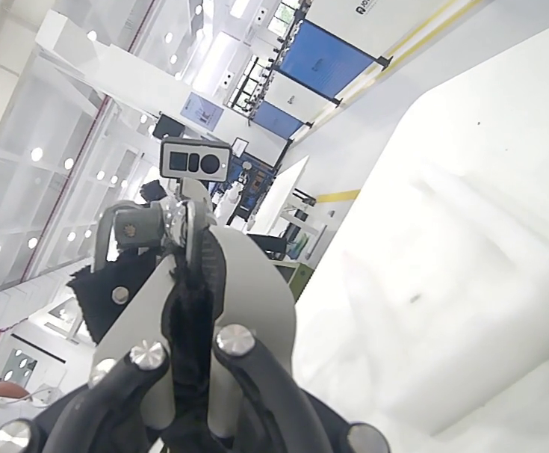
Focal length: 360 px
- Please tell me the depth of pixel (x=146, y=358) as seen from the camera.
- 7.6 centimetres
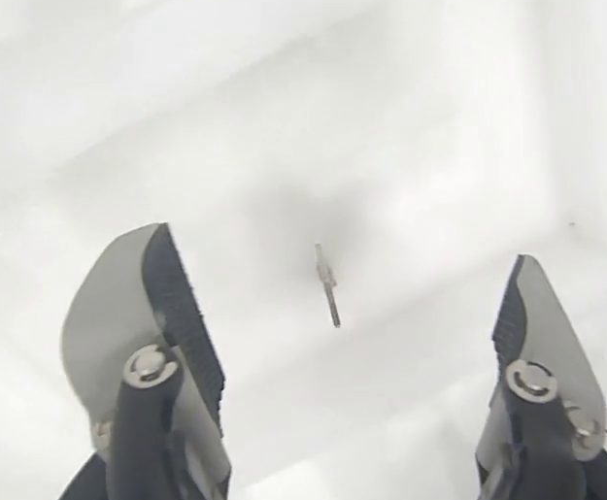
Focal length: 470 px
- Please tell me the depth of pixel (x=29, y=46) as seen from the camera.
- 14.0 centimetres
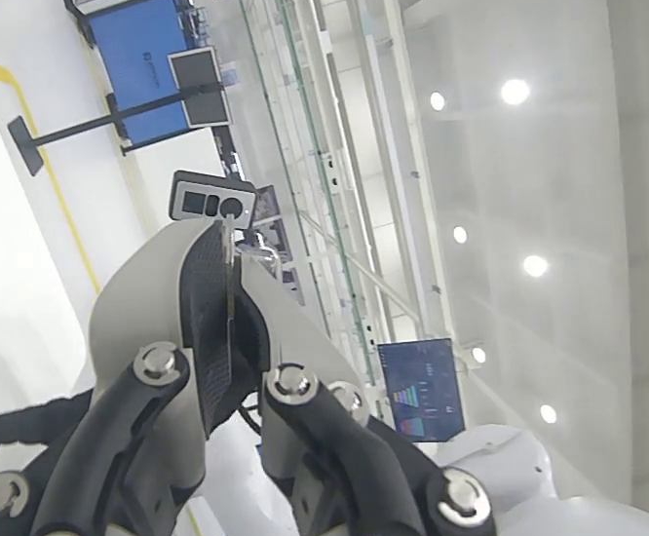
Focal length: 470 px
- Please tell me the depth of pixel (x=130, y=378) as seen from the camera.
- 8.5 centimetres
